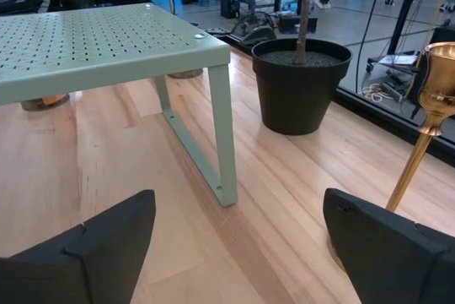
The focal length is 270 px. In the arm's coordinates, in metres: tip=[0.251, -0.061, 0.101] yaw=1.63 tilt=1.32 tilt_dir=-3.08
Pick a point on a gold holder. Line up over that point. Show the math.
Gold holder: pixel (431, 110)
Where the gripper would land: below the picture
Error right in the picture ≈ 0.103 m
Error up in the picture ≈ 0.050 m
Picture right, in the arm's axes = (cos(yaw), sin(yaw)) = (cos(1.63), sin(1.63)) = (-0.059, 0.998)
Picture up, in the arm's axes = (-sin(yaw), cos(yaw)) = (-0.998, -0.059)
Move = error right × picture right + error up × picture up = 0.103 × (-0.059, 0.998) + 0.050 × (-0.998, -0.059) = (-0.056, 0.100) m
New position = tip + move = (0.251, -0.061) + (-0.056, 0.100) = (0.195, 0.039) m
Length of the move = √((-0.056)² + 0.100²) = 0.115 m
Lined up before moving (within 0.02 m)? 0.115 ≥ 0.02, so no
